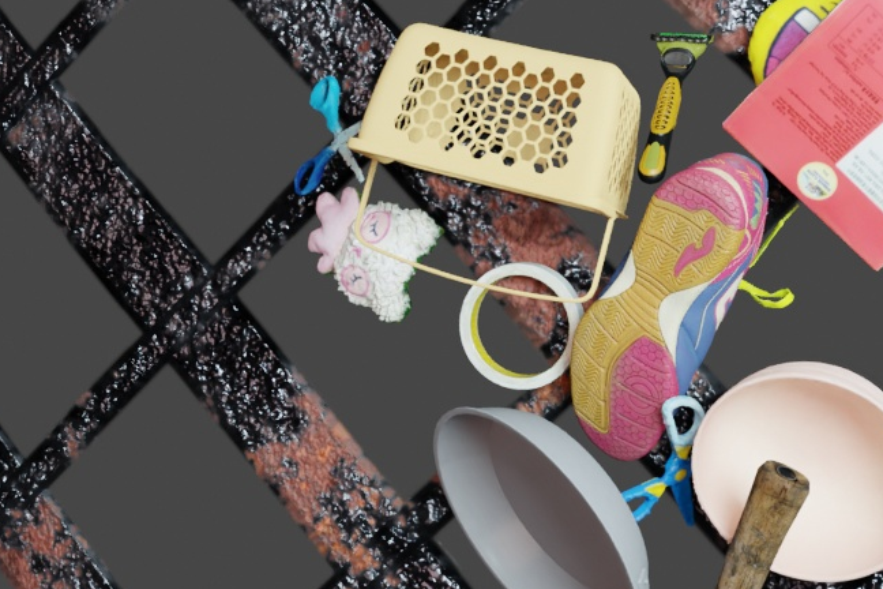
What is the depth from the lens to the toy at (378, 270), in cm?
96.6
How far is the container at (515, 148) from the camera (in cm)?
88.4
